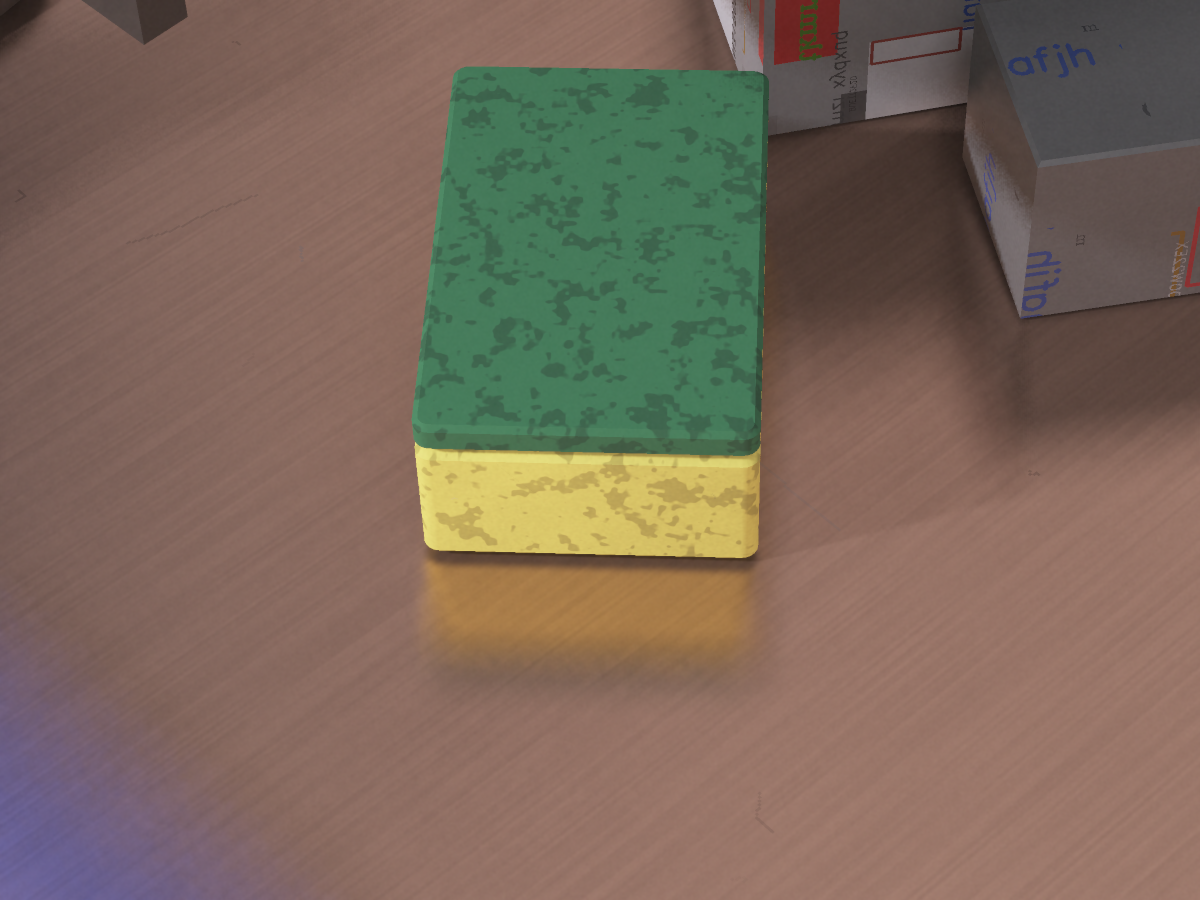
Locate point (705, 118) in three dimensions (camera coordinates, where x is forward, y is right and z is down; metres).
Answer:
(0.552, 0.019, -0.059)

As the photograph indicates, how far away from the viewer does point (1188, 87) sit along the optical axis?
0.545 meters

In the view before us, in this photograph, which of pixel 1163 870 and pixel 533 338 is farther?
pixel 533 338

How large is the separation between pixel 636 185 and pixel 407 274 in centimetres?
5.6

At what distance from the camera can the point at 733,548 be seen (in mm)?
526

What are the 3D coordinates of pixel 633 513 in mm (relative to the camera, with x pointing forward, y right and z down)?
(520, 6, 11)

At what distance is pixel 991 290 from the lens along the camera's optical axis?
0.569m

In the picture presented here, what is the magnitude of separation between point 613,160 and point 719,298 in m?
0.038

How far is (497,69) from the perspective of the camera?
56.2cm

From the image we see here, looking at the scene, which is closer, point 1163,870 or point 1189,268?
point 1163,870

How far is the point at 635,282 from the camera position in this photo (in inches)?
20.72

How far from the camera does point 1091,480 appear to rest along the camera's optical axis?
53.9 centimetres

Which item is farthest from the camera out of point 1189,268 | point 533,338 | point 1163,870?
point 1189,268

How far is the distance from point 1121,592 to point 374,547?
12.8 centimetres

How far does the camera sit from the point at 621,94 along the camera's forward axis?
1.826ft

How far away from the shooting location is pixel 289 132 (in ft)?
1.973

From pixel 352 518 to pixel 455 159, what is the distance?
66 millimetres

